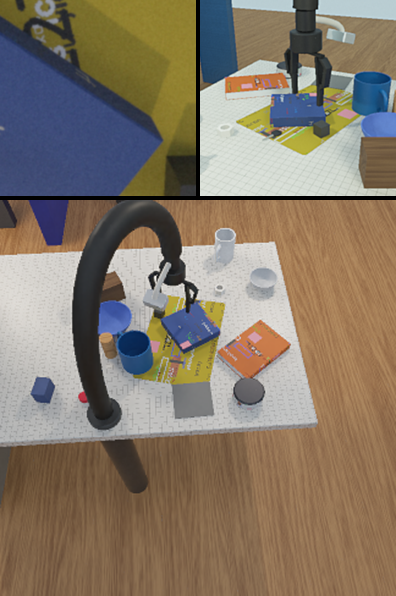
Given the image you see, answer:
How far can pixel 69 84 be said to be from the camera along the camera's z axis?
15.8 cm

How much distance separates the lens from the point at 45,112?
0.529ft

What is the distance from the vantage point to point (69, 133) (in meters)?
0.164

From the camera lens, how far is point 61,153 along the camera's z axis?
0.547ft

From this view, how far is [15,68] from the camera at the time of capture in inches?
6.10

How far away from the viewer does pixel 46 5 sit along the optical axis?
0.572 feet

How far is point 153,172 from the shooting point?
20.2 centimetres

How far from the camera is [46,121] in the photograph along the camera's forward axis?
16.2 cm
